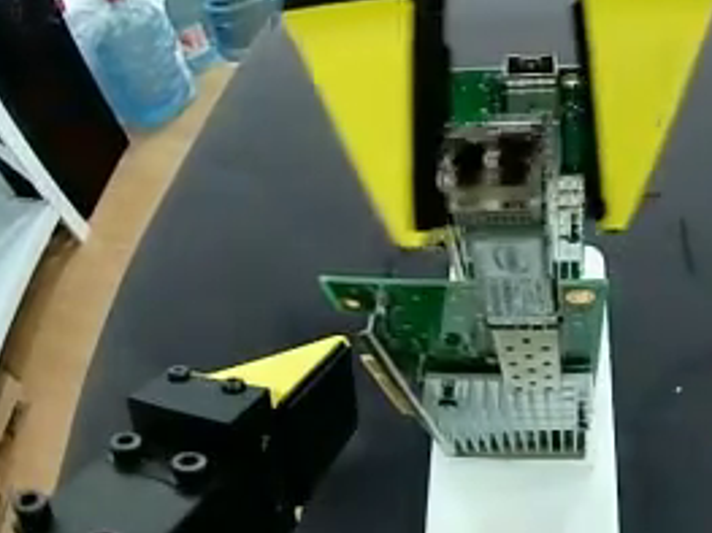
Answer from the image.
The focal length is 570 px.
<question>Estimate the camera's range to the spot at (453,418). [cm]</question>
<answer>Roughly 18.3 cm from the viewpoint.</answer>
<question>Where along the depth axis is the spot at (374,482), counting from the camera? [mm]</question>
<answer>254 mm from the camera.</answer>
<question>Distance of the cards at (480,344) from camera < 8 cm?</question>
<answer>No.</answer>
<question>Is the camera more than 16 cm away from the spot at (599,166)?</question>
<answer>No.</answer>
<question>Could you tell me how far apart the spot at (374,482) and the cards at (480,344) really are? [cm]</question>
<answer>I get 13.7 cm.</answer>
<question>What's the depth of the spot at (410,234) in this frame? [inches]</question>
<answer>Looks like 3.9 in.</answer>
